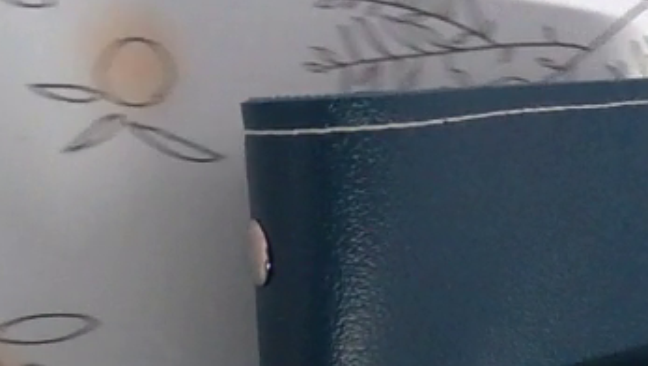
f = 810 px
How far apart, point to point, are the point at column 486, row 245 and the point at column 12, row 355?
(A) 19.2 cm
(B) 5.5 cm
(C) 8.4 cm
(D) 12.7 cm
B
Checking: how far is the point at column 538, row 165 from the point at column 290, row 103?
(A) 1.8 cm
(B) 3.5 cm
B
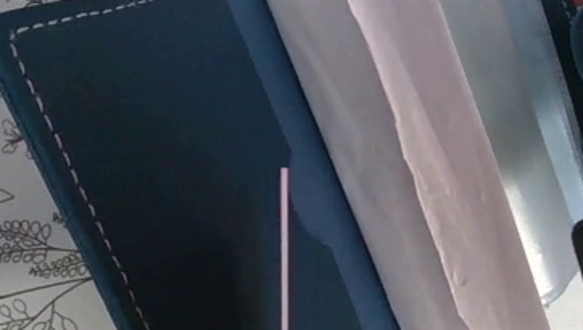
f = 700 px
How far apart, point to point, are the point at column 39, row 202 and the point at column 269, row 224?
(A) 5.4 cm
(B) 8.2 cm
A
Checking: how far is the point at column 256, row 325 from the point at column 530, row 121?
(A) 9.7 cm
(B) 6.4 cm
A
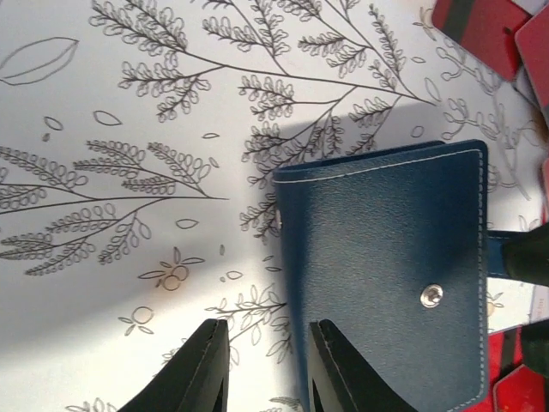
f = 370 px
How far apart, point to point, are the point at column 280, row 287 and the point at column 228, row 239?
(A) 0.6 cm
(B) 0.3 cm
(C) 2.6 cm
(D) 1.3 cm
C
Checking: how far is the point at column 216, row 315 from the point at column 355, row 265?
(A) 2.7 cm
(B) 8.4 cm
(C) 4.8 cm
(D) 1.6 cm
C
